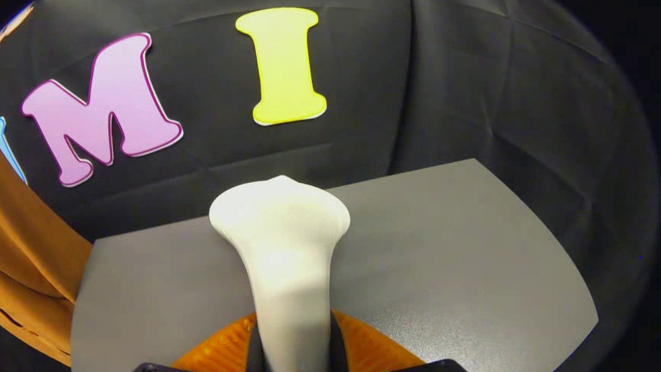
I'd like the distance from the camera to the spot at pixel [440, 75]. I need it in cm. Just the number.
55.0
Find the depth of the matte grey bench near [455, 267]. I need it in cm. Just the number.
16.4
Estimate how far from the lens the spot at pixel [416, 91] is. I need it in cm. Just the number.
60.1
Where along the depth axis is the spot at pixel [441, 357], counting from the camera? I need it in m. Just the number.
0.110
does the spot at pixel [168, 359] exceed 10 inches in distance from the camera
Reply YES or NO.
NO
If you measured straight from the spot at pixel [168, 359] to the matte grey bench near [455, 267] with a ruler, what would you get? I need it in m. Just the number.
0.229
